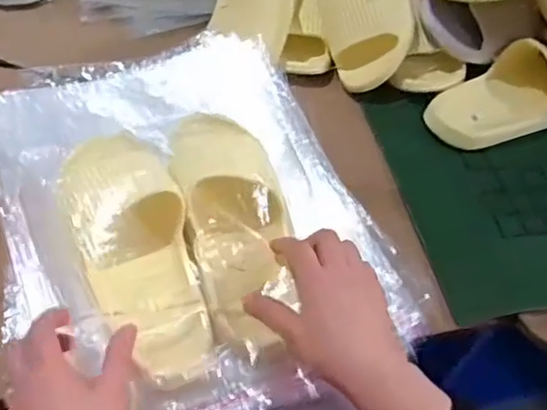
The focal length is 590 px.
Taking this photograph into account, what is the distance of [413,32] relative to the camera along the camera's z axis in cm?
73.0

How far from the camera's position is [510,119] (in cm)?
72.1

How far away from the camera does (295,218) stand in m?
0.574

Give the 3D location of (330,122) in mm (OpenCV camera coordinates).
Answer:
(71, -105, 754)

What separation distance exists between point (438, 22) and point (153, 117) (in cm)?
36.9

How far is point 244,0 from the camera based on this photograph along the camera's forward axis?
2.429 ft

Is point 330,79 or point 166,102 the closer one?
point 166,102

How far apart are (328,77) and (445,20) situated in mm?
155

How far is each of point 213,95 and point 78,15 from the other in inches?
11.91

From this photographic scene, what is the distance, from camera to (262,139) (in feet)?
2.021

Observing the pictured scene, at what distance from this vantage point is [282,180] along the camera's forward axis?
0.594 metres

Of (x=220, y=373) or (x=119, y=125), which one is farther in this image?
(x=119, y=125)

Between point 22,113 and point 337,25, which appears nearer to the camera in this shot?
point 22,113

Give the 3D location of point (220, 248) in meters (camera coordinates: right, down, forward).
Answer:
(-0.048, 0.038, 0.522)

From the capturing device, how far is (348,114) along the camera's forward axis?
75.1 cm

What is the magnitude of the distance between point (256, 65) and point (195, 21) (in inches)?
6.27

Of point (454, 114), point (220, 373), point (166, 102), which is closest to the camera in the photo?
point (220, 373)

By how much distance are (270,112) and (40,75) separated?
0.965ft

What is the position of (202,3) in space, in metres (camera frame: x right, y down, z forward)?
(-0.097, -0.273, 0.792)

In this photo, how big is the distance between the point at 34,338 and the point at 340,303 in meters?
0.229

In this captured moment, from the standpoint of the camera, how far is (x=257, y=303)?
20.00 inches

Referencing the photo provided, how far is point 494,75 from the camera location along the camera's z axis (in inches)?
29.02

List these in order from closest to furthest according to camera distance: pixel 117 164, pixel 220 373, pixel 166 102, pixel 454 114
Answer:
pixel 220 373 → pixel 117 164 → pixel 166 102 → pixel 454 114
